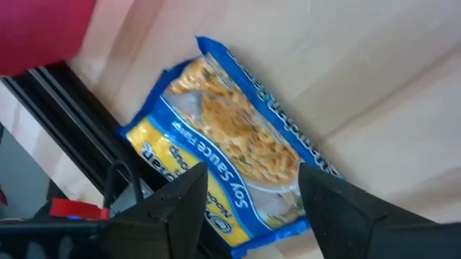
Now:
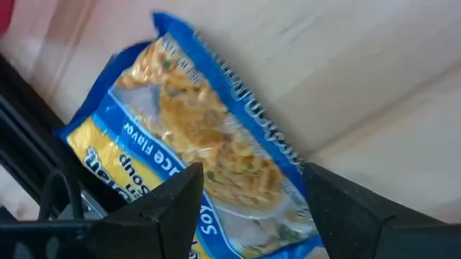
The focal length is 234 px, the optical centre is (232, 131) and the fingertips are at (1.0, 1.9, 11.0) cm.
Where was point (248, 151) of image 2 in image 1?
[271, 138]
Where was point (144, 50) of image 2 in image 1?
[189, 65]
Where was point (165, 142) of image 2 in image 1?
[206, 134]
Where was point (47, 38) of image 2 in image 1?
[110, 57]
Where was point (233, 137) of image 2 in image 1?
[260, 129]
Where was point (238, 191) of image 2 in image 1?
[264, 170]
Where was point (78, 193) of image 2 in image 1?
[137, 178]
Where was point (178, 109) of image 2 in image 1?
[216, 109]
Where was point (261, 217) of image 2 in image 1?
[282, 191]
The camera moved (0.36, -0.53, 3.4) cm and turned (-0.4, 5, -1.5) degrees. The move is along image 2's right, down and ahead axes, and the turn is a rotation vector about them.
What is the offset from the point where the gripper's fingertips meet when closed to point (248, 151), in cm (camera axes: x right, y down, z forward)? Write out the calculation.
Match in image 1: (271, 138)
Lens distortion: small
Without the rotation = (271, 138) rotated by (0.4, -5, 1.5) degrees = (250, 137)
Disparity in y = 137 − 151 = -14 px
Pixels from centre = 137 − 131 = 6 px
Depth = (focal length × move down − pixels from centre × move ahead) ÷ disparity = (234 × (-0.53) − 6 × 3.4) ÷ (-14) = (-124.02 − 20.4) ÷ (-14) = -144.42 ÷ (-14) = 10.3 cm
Right of the camera = (x − centre x) × depth ÷ focal length = (248 − 232) × 10.3 ÷ 234 = 0.7 cm
Down from the camera = (y − centre y) × depth ÷ focal length = (151 − 131) × 10.3 ÷ 234 = 0.9 cm
Offset = (right, down, depth) − fingertips = (0.7, 0.9, 10.3) − (1.0, 1.9, 11.0) = (-0.3, -1.0, -0.7) cm
Between the fingers? maybe
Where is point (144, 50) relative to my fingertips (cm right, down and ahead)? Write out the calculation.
Match in image 1: (189, 65)
Lens distortion: small
Without the rotation = (189, 65) rotated by (0.4, -5, 1.5) degrees = (169, 60)
Disparity in x = 169 − 144 = 25 px
Pixels from centre = 169 − 232 = -63 px
Depth = (focal length × move right − pixels from centre × move ahead) ÷ disparity = (234 × 0.36 − (-63) × 3.4) ÷ 25 = (84.24 − (-214.2)) ÷ 25 = 298.44 ÷ 25 = 11.9 cm
Right of the camera = (x − centre x) × depth ÷ focal length = (144 − 232) × 11.9 ÷ 234 = -4.5 cm
Down from the camera = (y − centre y) × depth ÷ focal length = (50 − 131) × 11.9 ÷ 234 = -4.1 cm
Offset = (right, down, depth) − fingertips = (-4.5, -4.1, 11.9) − (1.0, 1.9, 11.0) = (-5.5, -6.0, 0.9) cm
Between the fingers? no
